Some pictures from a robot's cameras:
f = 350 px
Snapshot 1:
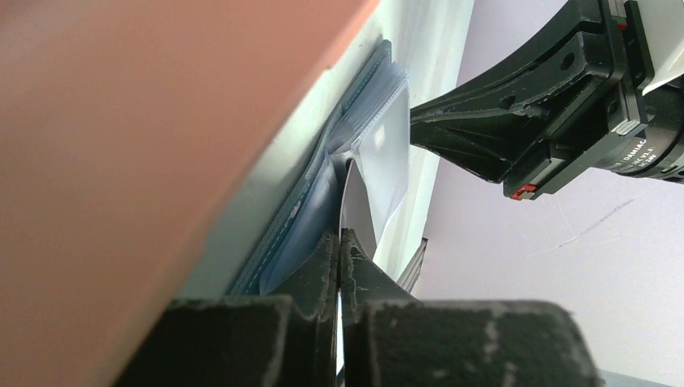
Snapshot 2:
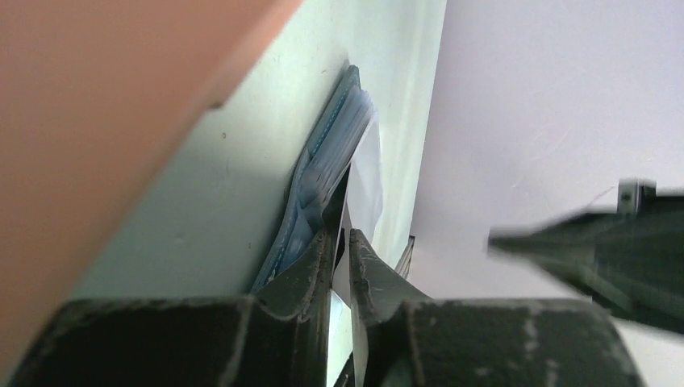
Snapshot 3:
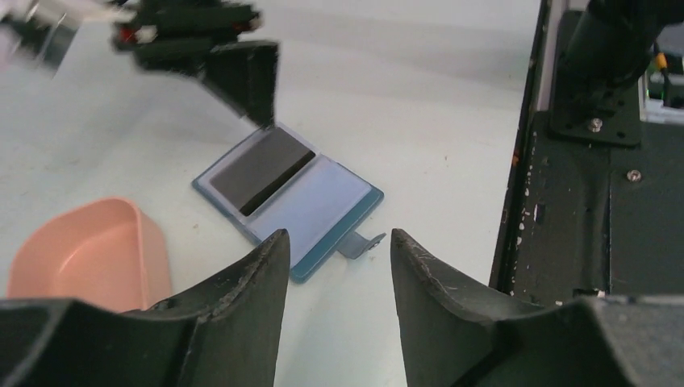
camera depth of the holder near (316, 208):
30 cm
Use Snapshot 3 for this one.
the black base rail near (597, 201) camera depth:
27 cm
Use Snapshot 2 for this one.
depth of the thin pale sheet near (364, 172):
17 cm
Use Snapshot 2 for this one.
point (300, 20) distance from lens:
12 cm
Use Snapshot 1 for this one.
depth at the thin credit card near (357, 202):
16 cm
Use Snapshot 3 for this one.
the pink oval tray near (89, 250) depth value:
31 cm
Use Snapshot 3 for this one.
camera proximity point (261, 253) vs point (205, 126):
point (261, 253)
